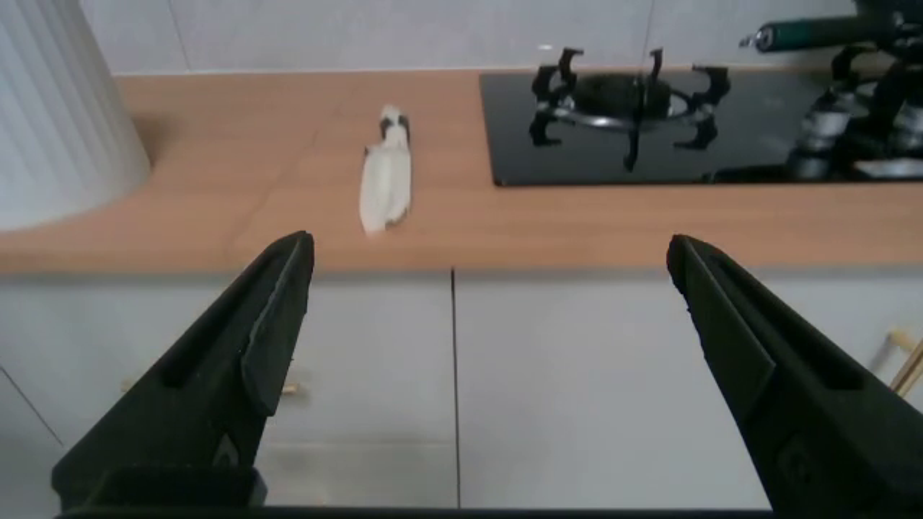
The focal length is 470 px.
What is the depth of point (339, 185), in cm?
42.1
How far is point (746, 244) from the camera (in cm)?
34.5
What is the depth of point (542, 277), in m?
0.357
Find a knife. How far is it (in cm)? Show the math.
Location: (385, 176)
Endpoints: (362, 169), (411, 171)
Span in the image = sqrt((411 - 362)**2 + (171 - 169)**2) = 49 px
True span ~ 4.5 cm
Distance = focal length * true span / span in the image = 470 * 4.5 / 49 = 43.2 cm
